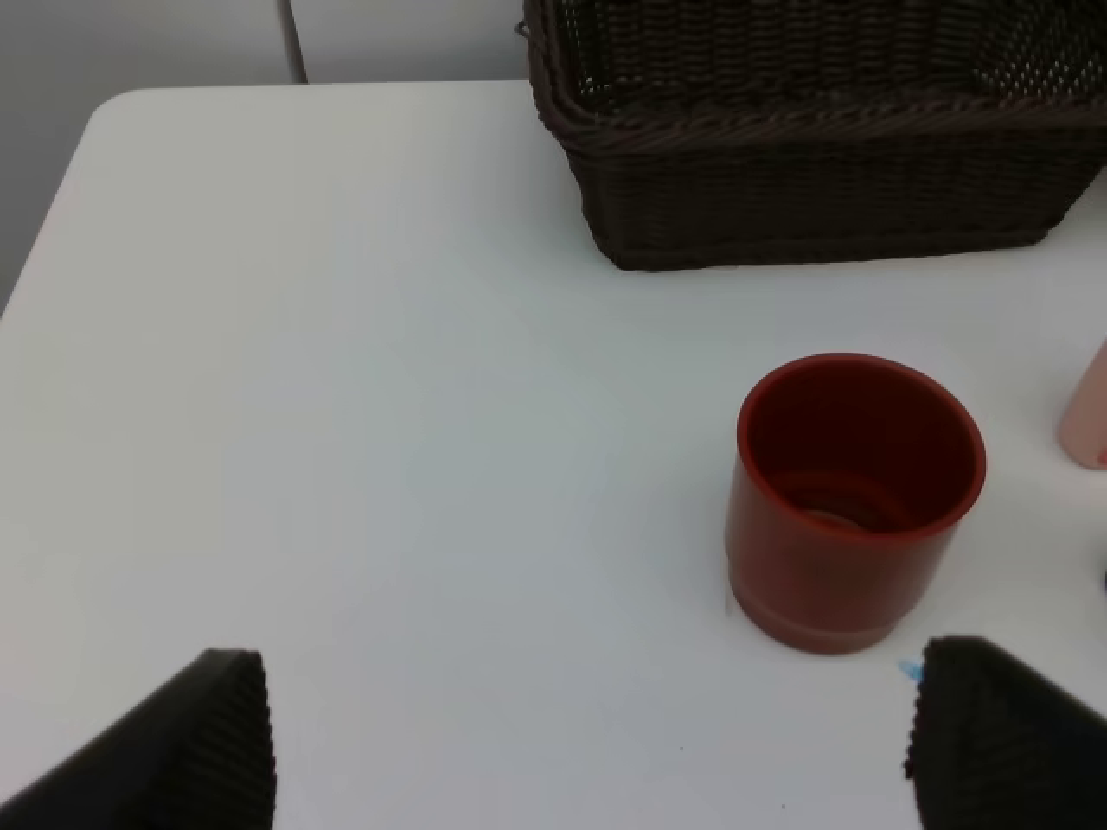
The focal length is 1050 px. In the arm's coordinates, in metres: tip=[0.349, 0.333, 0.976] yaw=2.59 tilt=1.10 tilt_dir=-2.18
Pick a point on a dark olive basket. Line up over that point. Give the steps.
Dark olive basket: pixel (831, 156)
Spot straight below the gripper: below the image
Error right in the image ≈ 0.144 m
Error up in the image ≈ 0.355 m
Image right, in the arm's axes = (cos(yaw), sin(yaw)) = (cos(2.59), sin(2.59)) = (-0.852, 0.524)
Image up, in the arm's axes = (-sin(yaw), cos(yaw)) = (-0.524, -0.852)
Move = error right · image right + error up · image up = 0.144 · (-0.852, 0.524) + 0.355 · (-0.524, -0.852) = (-0.309, -0.227) m
New position = tip + move = (0.349, 0.333) + (-0.309, -0.227) = (0.040, 0.106) m
Length of the move = √((-0.309)² + (-0.227)²) = 0.383 m
Lined up before the move (within 0.02 m)? 0.383 ≥ 0.02, so no
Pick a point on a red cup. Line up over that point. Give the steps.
Red cup: pixel (858, 502)
Spot straight below the gripper: below the image
Error right in the image ≈ 0.146 m
Error up in the image ≈ 0.199 m
Image right, in the arm's axes = (cos(yaw), sin(yaw)) = (cos(2.59), sin(2.59)) = (-0.852, 0.524)
Image up, in the arm's axes = (-sin(yaw), cos(yaw)) = (-0.524, -0.852)
Move = error right · image right + error up · image up = 0.146 · (-0.852, 0.524) + 0.199 · (-0.524, -0.852) = (-0.229, -0.093) m
New position = tip + move = (0.349, 0.333) + (-0.229, -0.093) = (0.120, 0.240) m
Length of the move = √((-0.229)² + (-0.093)²) = 0.247 m
Lined up before the move (within 0.02 m)? 0.247 ≥ 0.02, so no
